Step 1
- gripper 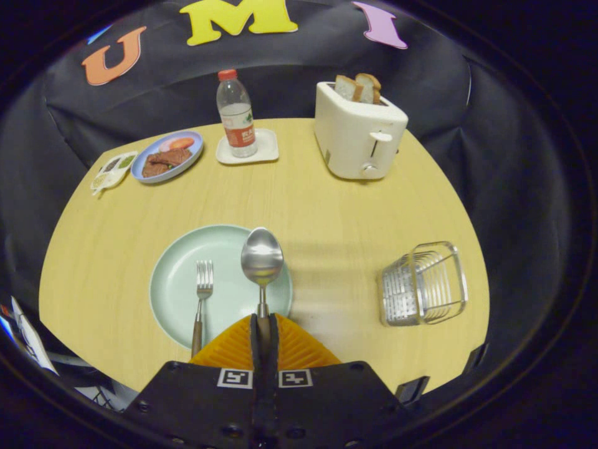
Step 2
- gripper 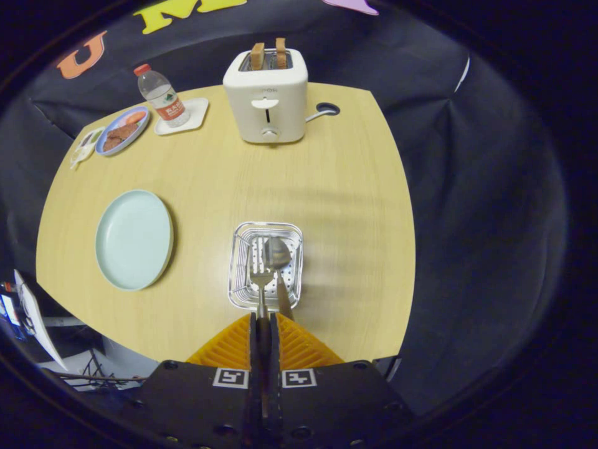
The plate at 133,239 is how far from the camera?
The plate at 133,239 is at a depth of 11.1 in.

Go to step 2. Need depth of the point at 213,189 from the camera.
Along the camera's viewing axis, the point at 213,189 is 13.0 in out.

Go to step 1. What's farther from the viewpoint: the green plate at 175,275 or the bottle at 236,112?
Of the green plate at 175,275 and the bottle at 236,112, the one farther from the camera is the bottle.

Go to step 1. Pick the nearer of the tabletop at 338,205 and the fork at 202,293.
Looking at the tabletop at 338,205 and the fork at 202,293, the camera sits closer to the fork.

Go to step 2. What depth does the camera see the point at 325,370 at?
Relative to the camera, the point at 325,370 sits at a depth of 2.5 in.

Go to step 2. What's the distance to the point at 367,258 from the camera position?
Along the camera's viewing axis, the point at 367,258 is 12.0 in out.

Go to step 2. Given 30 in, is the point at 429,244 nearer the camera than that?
Yes

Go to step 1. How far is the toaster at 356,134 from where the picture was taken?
Looking through the camera, the toaster at 356,134 is about 10.9 in away.

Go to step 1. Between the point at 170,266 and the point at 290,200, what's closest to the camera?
Of the point at 170,266 and the point at 290,200, the shallower in depth is the point at 170,266.

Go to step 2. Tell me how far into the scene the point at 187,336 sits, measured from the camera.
The range from the camera to the point at 187,336 is 9.6 in.

